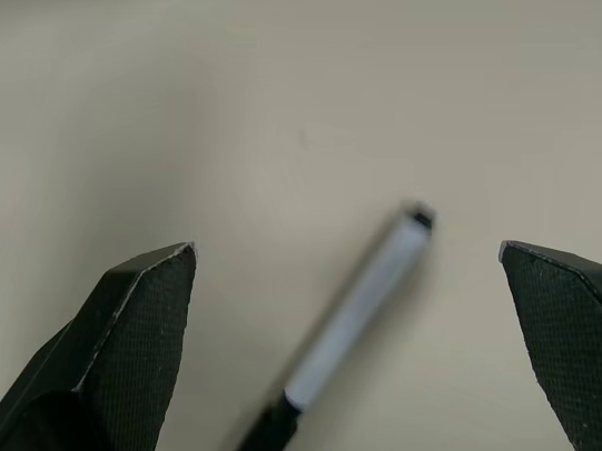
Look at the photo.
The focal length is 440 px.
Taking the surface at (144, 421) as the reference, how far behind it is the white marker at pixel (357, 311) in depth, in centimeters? About 5.6cm.
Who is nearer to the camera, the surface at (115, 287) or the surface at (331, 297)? The surface at (115, 287).
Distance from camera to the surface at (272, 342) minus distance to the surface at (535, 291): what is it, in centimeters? About 4.7cm.
